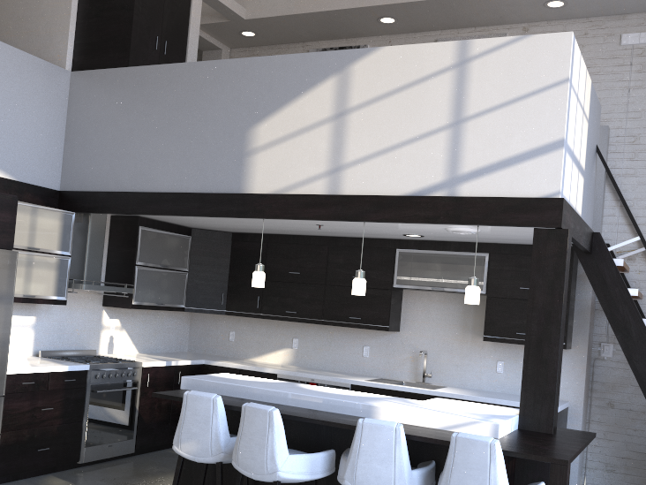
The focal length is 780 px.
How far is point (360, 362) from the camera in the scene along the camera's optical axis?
8.14 meters

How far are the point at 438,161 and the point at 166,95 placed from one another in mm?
2478

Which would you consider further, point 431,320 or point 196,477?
point 431,320

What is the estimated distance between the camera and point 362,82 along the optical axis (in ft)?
19.4

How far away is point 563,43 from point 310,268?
3.63 metres

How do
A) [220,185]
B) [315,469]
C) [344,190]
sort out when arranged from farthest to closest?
[220,185]
[344,190]
[315,469]

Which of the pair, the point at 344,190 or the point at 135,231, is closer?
the point at 344,190

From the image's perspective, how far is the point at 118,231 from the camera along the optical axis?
765 cm

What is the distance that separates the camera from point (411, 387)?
23.7 feet

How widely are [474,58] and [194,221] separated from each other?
3317 mm

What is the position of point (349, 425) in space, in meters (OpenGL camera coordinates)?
(0.15, -1.09, -4.62)

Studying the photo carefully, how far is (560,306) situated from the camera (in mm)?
5140

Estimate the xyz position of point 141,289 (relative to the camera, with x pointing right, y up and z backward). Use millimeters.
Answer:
(-1795, -462, -7642)

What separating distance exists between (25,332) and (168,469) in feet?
5.74

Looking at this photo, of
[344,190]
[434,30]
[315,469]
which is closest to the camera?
[315,469]

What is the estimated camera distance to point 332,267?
8026mm

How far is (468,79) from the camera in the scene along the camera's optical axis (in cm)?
558

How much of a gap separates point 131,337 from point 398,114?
3.96m

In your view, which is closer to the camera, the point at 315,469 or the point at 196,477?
the point at 315,469

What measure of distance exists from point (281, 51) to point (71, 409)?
502 cm

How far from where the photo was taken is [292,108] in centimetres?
613

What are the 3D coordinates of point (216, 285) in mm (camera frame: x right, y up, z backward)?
(-1161, -472, -8478)

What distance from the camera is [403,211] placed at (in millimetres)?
5635
